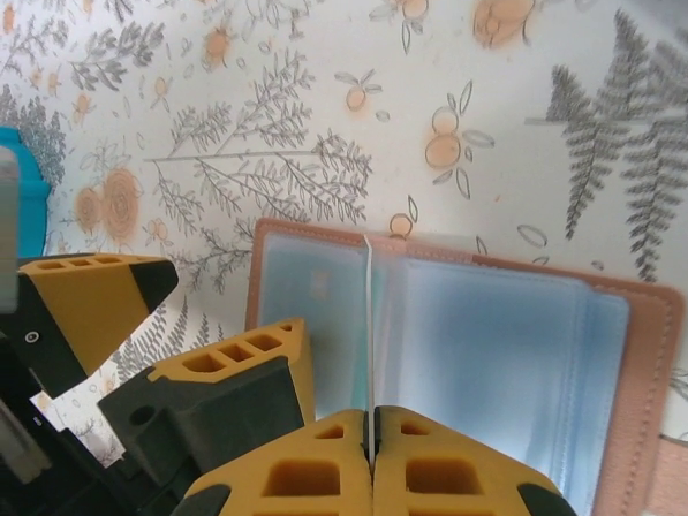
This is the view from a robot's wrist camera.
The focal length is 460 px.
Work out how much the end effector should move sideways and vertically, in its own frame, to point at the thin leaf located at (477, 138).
right 3.4 centimeters, up 4.5 centimeters

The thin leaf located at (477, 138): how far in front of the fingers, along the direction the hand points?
about 8.1 centimeters

